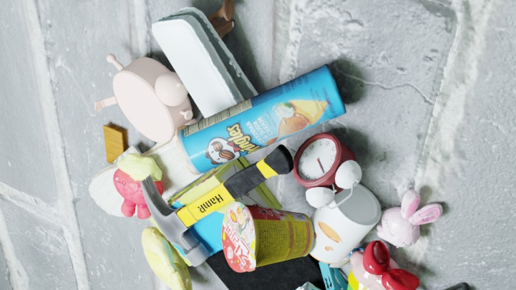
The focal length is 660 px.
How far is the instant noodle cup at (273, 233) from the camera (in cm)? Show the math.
Edges: (221, 237), (314, 237)
Physical size ≈ 13.7 cm
Size in the image = 314 − 221 = 93 px
Distance from the camera = focal length × physical size / size in the image = 660 × 13.7 / 93 = 97.2 cm
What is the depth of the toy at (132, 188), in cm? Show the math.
Edges: (138, 153), (138, 218)
Physical size ≈ 11.1 cm
Size in the image = 218 − 153 = 65 px
Distance from the camera = focal length × physical size / size in the image = 660 × 11.1 / 65 = 112.7 cm
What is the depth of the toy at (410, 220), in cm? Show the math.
Edges: (437, 202), (395, 246)
Physical size ≈ 8.7 cm
Size in the image = √((437 − 395)² + (246 − 202)²) = 61 px
Distance from the camera = focal length × physical size / size in the image = 660 × 8.7 / 61 = 94.1 cm
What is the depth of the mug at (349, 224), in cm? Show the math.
Edges: (369, 189), (313, 257)
Physical size ≈ 13.1 cm
Size in the image = √((369 − 313)² + (257 − 189)²) = 88 px
Distance from the camera = focal length × physical size / size in the image = 660 × 13.1 / 88 = 98.2 cm
